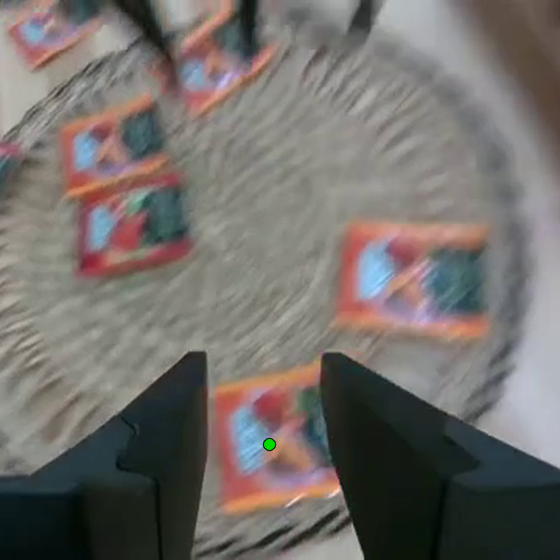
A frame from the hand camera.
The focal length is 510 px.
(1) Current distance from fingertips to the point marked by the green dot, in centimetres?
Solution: ~16.3 centimeters
